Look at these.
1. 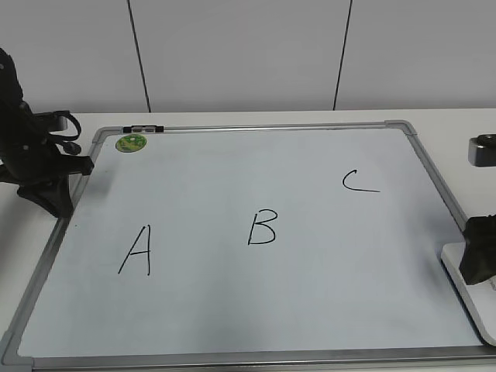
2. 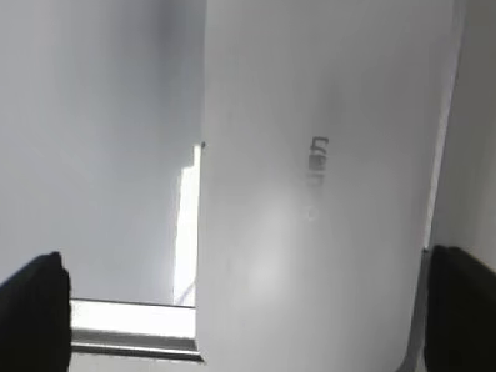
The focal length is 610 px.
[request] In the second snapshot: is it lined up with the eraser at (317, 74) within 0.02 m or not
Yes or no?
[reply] no
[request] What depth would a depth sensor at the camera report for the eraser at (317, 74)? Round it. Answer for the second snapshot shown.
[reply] 0.16 m
